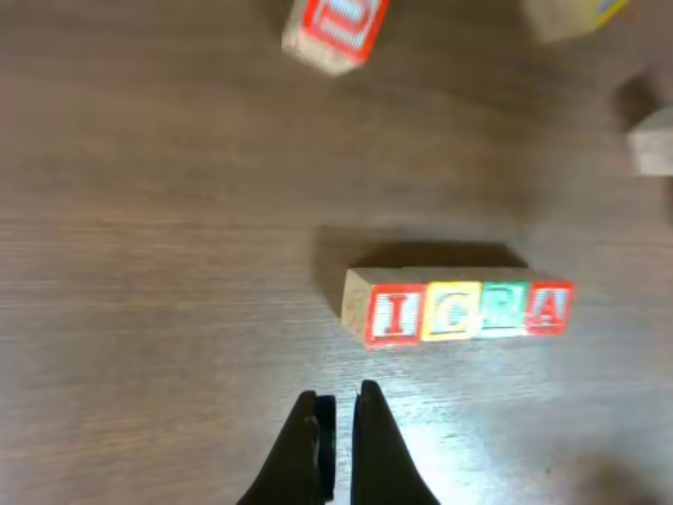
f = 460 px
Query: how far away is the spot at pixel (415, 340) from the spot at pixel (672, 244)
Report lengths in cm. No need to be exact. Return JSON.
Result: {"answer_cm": 22}
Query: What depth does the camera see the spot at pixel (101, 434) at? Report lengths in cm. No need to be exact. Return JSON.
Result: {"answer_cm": 21}
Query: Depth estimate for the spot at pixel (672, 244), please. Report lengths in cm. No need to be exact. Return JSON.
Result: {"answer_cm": 31}
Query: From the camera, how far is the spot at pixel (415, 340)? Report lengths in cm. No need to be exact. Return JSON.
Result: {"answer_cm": 22}
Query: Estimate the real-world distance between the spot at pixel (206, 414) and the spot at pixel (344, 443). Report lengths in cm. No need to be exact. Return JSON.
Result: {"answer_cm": 8}
